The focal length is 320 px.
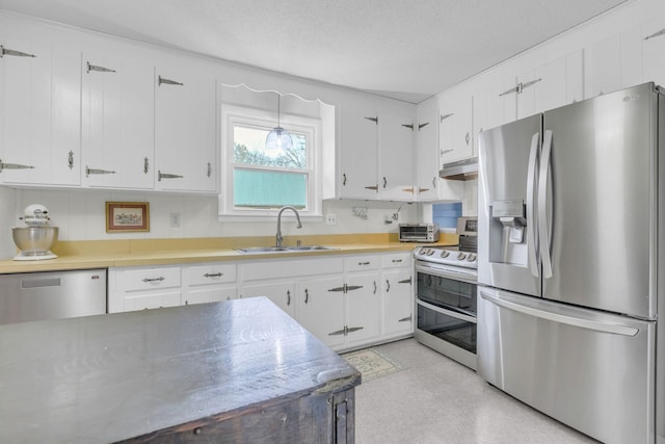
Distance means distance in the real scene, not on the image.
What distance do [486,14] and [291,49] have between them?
138 cm

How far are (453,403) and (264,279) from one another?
1.55 meters

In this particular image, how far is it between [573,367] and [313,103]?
299 cm

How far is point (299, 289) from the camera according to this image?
2648mm

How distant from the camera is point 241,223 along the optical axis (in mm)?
3027

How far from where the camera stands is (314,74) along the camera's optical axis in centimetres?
294

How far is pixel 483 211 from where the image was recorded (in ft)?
7.47

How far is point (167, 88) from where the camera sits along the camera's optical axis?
2455 mm

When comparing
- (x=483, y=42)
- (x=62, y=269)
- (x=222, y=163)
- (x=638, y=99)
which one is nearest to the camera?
(x=638, y=99)

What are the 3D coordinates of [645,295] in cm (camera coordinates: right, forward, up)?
(146, 151, -34)

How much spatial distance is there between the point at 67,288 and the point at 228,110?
191 centimetres

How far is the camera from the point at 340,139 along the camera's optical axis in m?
3.19

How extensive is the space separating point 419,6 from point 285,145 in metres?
1.56

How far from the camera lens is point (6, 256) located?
2.14 m

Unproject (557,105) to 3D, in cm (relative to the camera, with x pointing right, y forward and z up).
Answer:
(160, 232, 83)

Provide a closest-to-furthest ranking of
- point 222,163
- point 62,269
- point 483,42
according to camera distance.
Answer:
point 62,269 → point 483,42 → point 222,163

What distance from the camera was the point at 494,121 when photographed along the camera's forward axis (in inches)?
109

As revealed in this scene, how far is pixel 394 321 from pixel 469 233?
3.54ft

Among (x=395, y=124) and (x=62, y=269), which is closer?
(x=62, y=269)

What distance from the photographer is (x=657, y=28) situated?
185 centimetres

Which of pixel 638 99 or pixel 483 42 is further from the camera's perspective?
pixel 483 42

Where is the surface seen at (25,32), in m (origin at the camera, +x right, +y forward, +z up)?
(-1.96, 2.08, 1.21)

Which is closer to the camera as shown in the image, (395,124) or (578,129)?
(578,129)
